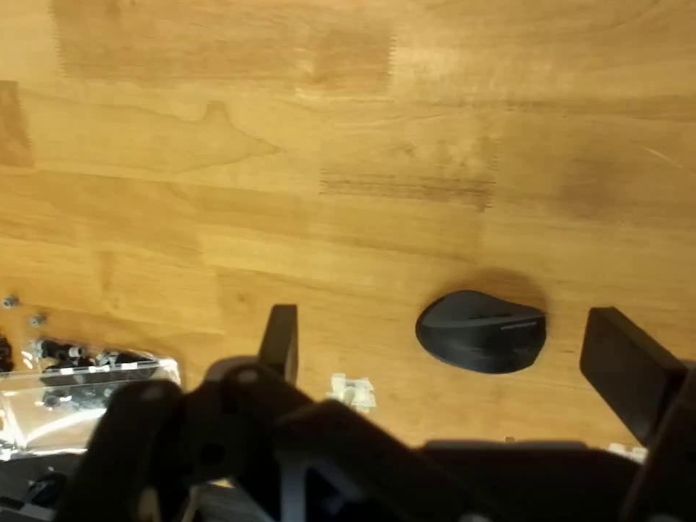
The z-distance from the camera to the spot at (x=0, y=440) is 0.643 metres.
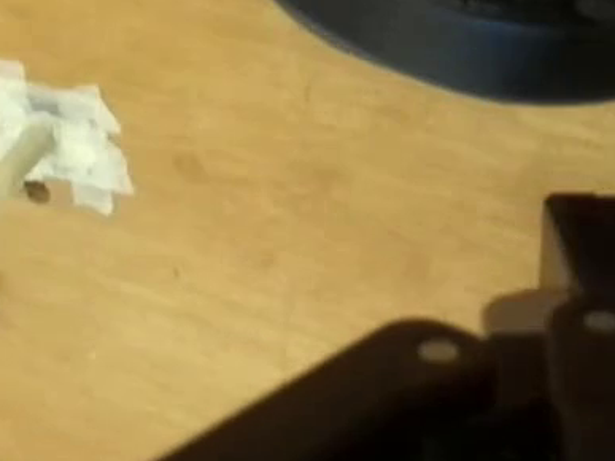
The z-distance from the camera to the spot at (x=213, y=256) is 0.343 metres.
